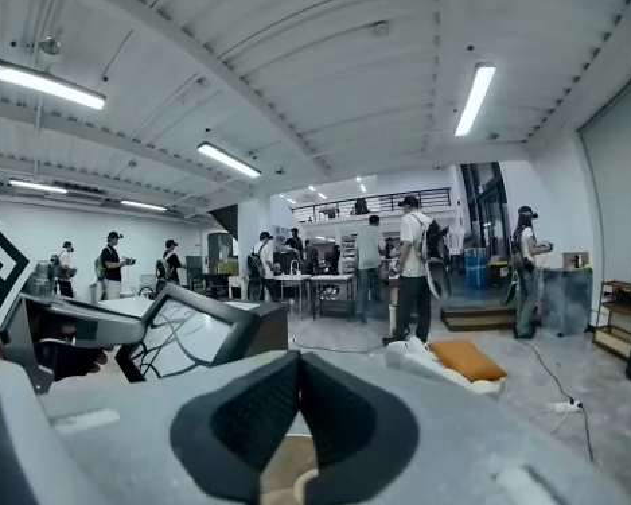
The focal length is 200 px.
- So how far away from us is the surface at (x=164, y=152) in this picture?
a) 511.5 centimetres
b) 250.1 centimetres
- b) 250.1 centimetres
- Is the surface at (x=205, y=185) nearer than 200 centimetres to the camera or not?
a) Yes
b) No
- b) No
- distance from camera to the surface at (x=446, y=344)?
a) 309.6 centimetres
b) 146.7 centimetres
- b) 146.7 centimetres
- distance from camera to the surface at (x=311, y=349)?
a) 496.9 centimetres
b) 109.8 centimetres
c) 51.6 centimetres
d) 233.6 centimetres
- d) 233.6 centimetres
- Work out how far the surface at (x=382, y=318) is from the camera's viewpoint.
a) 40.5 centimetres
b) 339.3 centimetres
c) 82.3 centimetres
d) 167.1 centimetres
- b) 339.3 centimetres
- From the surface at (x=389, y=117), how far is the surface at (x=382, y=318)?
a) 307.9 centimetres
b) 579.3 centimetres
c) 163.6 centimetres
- a) 307.9 centimetres
